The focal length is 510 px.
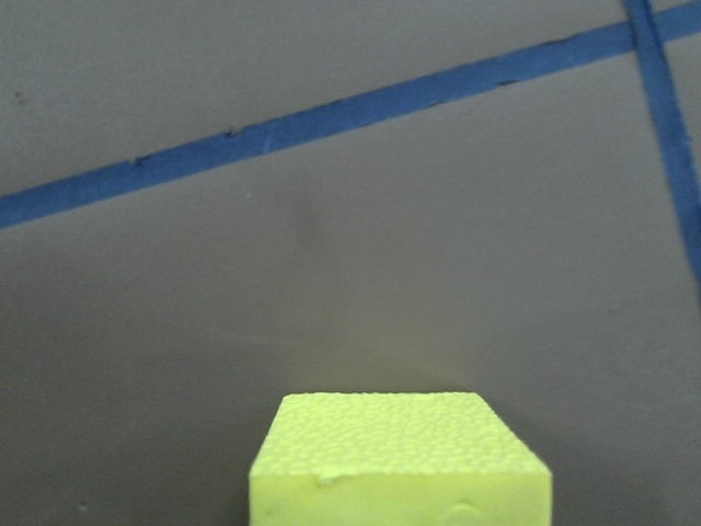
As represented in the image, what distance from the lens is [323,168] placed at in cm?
16.1

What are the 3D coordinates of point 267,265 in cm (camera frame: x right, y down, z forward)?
(-2.6, 0.0, 16.1)

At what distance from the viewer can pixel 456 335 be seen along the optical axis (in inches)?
6.38

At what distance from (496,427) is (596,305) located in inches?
2.42

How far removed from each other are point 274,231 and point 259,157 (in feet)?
0.078

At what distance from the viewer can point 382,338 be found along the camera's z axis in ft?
0.531

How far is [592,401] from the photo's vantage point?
0.535 feet

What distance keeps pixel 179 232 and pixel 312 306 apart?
0.048 meters

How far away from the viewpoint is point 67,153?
16.0 cm

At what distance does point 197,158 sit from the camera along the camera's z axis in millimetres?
160

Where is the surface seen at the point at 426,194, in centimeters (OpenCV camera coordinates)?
(2.4, -2.3, 16.1)

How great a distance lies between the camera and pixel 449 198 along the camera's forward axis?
161mm

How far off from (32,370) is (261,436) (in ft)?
0.247

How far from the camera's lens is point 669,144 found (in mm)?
162

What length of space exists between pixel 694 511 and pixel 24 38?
0.860 ft

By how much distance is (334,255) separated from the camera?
0.161 m

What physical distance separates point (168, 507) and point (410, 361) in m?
0.090

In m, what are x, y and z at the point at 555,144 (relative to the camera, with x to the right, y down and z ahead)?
(0.065, -0.039, 0.162)
